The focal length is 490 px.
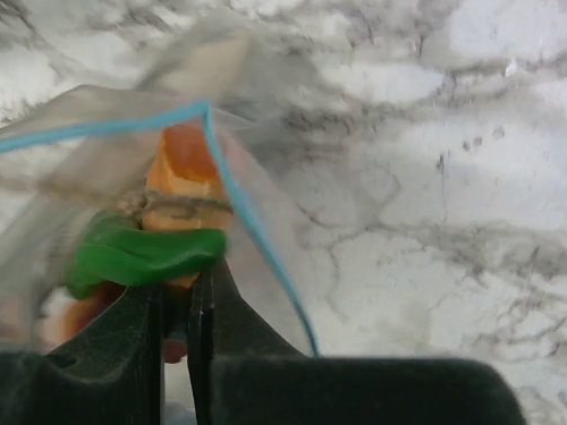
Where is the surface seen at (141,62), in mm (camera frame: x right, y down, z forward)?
(-109, -115, 364)

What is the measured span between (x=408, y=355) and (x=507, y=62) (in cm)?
19.5

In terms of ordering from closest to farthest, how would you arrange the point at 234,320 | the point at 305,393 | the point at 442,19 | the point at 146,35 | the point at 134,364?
the point at 305,393
the point at 134,364
the point at 234,320
the point at 442,19
the point at 146,35

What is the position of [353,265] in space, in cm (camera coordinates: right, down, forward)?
(4.6, 3.6, 35.0)

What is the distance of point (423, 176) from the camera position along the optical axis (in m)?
0.326

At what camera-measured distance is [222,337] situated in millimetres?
84

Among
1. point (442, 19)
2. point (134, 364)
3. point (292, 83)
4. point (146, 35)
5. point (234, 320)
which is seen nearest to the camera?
point (134, 364)

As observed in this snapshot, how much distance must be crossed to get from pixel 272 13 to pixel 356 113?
3.50 inches

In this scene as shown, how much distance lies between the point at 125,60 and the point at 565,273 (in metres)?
0.330

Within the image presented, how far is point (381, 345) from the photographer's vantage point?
1.164 ft

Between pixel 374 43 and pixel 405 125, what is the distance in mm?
55

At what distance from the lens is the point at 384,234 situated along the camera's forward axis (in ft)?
1.114

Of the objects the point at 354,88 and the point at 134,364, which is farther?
the point at 354,88

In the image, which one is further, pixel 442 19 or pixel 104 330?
pixel 442 19

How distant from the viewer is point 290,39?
332 mm

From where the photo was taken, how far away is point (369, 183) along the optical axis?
336mm

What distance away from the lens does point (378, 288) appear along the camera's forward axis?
1.142 ft

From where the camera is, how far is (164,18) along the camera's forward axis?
0.352 m

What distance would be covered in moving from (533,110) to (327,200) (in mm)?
131

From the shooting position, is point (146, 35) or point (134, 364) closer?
point (134, 364)

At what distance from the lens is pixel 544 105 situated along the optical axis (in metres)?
0.302

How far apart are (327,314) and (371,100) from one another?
0.151 metres

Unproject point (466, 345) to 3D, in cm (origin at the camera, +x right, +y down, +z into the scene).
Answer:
(11.6, 8.6, 33.9)
